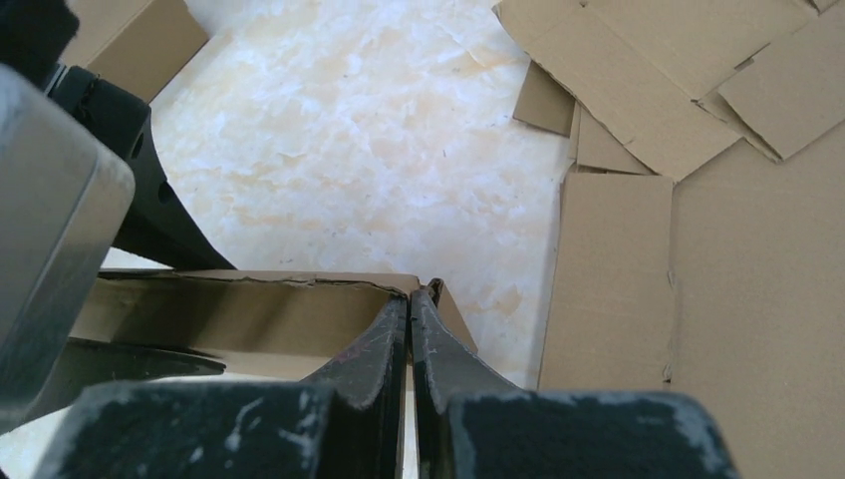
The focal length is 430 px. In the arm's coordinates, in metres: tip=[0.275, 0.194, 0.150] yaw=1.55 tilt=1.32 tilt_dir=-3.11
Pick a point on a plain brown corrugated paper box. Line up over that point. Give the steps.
Plain brown corrugated paper box: at (271, 319)
Spot straight below the gripper: (458, 367)
Gap right in the picture ≈ -0.055 m
Gap up in the picture ≈ -0.002 m
Picture right, in the arm's axes = (cos(yaw), sin(yaw)) = (cos(1.55), sin(1.55)) = (0.021, 1.000)
Picture up, in the arm's axes = (-sin(yaw), cos(yaw)) = (-1.000, 0.021)
Move = gap right × picture right + gap up × picture up = -0.055 × (0.021, 1.000) + (-0.002) × (-1.000, 0.021) = (0.001, -0.055) m
Goal = tip + move = (0.275, 0.194) + (0.001, -0.055) = (0.276, 0.139) m
Length of the move = √(0.001² + (-0.055)²) = 0.055 m
Lined up before the move (within 0.02 m)? 0.055 ≥ 0.02, so no
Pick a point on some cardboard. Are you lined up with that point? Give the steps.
Cardboard: at (139, 39)
Spot straight below the gripper: (458, 367)
Gap right in the picture ≈ -0.277 m
Gap up in the picture ≈ 0.290 m
Picture right, in the arm's axes = (cos(yaw), sin(yaw)) = (cos(1.55), sin(1.55)) = (0.021, 1.000)
Picture up, in the arm's axes = (-sin(yaw), cos(yaw)) = (-1.000, 0.021)
Move = gap right × picture right + gap up × picture up = -0.277 × (0.021, 1.000) + 0.290 × (-1.000, 0.021) = (-0.296, -0.271) m
Goal = tip + move = (0.275, 0.194) + (-0.296, -0.271) = (-0.021, -0.077) m
Length of the move = √((-0.296)² + (-0.271)²) = 0.401 m
Lined up (within 0.02 m)? 0.401 ≥ 0.02, so no
